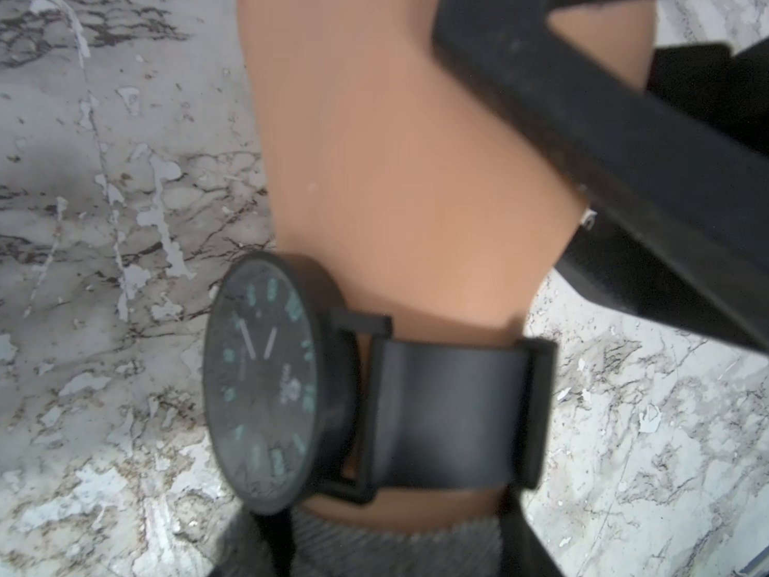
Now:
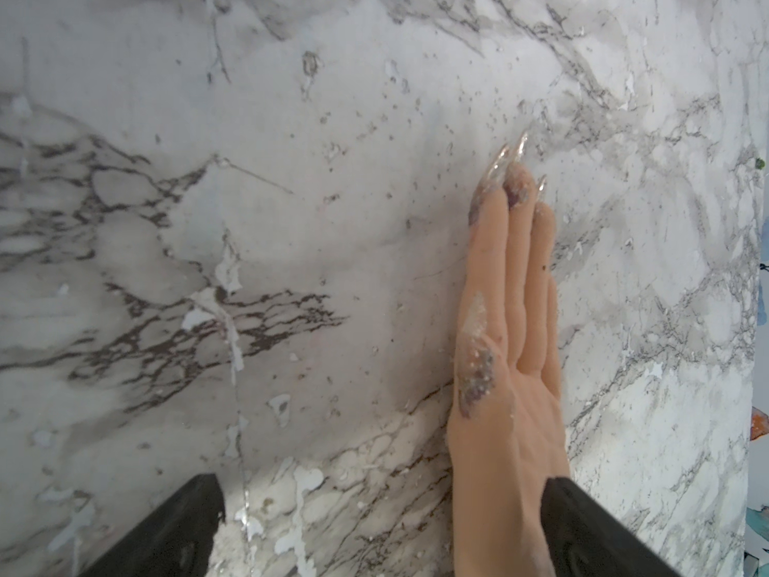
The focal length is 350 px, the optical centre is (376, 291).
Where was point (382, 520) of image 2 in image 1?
[252, 231]
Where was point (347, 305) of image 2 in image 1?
[192, 24]
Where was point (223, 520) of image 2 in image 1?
[82, 178]
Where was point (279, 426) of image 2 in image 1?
[131, 115]
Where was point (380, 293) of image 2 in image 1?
[225, 21]
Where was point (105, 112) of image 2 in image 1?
out of view
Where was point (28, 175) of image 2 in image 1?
out of view
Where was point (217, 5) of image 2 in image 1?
out of view
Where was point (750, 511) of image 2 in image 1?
out of view
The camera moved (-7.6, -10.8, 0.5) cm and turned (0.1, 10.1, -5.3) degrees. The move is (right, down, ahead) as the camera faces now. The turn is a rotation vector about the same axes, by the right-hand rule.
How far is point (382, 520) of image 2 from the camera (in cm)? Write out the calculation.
Same point in image 1: (252, 231)
Lens distortion: small, but non-square pixels can throw off triangulation
Depth: about 12.9 cm
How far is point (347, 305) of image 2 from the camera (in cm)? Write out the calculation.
Same point in image 1: (192, 24)
Lens distortion: small, but non-square pixels can throw off triangulation
Depth: about 11.6 cm
